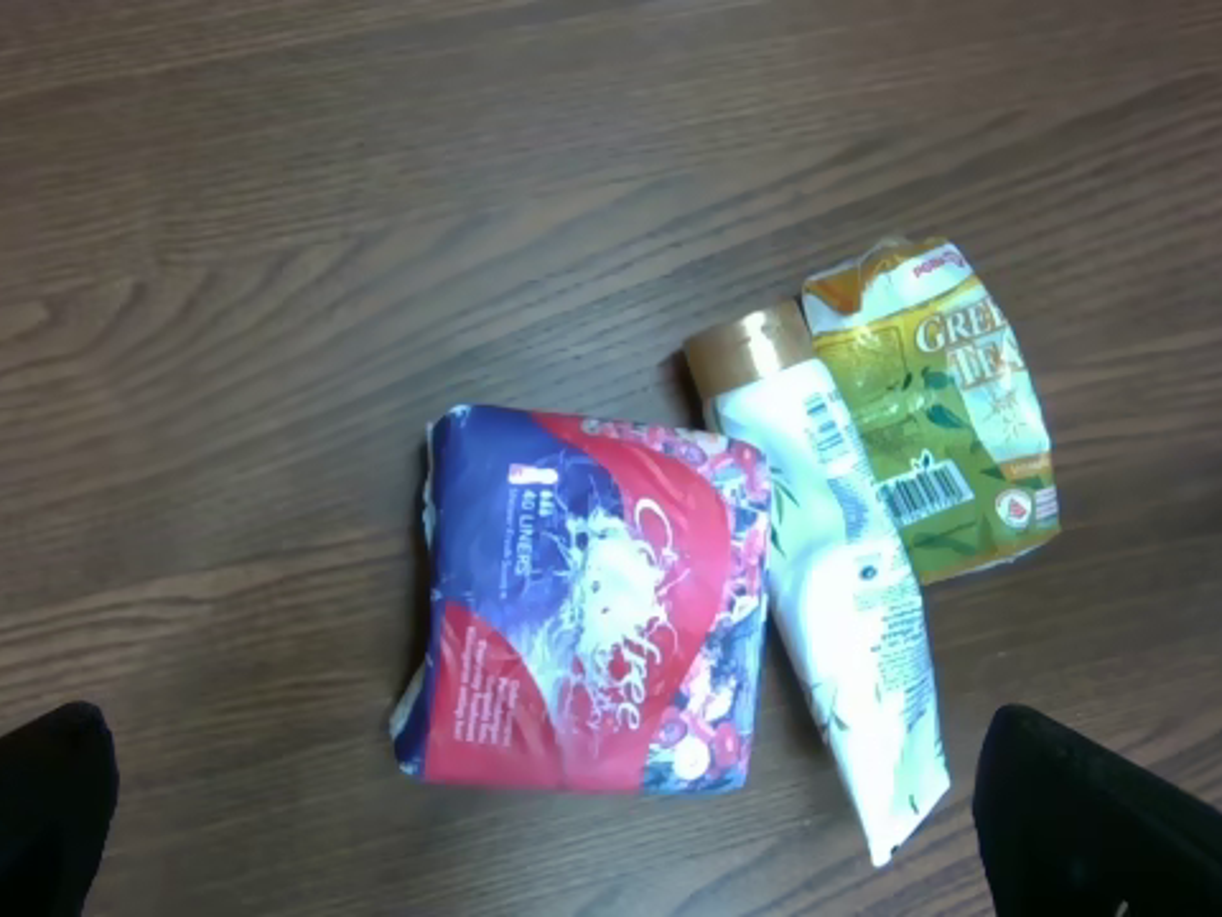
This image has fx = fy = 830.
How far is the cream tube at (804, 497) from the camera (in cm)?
31.8
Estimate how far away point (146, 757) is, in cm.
32.3
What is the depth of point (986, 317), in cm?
32.1
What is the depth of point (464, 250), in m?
0.356
